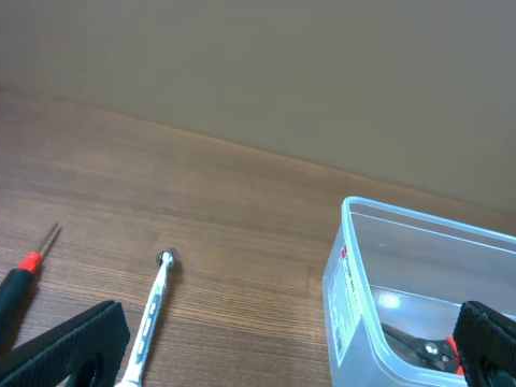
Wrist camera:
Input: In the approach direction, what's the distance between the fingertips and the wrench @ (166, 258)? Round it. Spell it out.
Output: Eighteen centimetres.
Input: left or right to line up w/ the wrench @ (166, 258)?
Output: Left.
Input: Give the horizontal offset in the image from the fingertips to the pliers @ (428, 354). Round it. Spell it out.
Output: Right by twelve centimetres.
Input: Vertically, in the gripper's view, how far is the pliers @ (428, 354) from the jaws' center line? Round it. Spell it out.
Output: Down by nineteen centimetres.
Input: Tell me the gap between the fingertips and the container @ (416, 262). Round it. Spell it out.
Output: Thirty-one centimetres.
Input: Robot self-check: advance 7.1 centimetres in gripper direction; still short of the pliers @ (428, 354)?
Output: Yes.
